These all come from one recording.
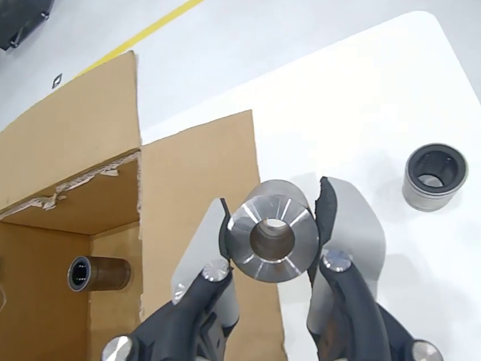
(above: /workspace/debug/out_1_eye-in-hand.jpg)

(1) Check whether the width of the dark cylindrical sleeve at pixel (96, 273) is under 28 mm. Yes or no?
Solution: no
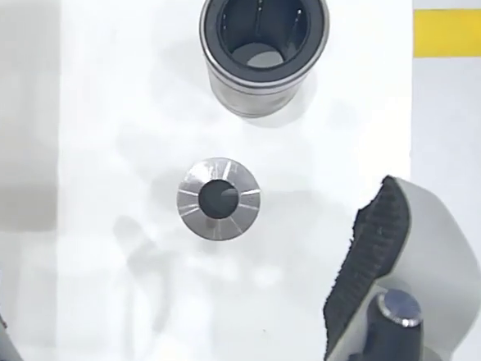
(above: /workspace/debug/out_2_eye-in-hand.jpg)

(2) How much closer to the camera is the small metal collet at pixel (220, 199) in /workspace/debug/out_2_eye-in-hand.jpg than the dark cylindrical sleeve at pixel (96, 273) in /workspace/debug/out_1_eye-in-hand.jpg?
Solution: 200 mm
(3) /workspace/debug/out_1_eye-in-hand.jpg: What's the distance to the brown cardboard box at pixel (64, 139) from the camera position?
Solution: 307 mm
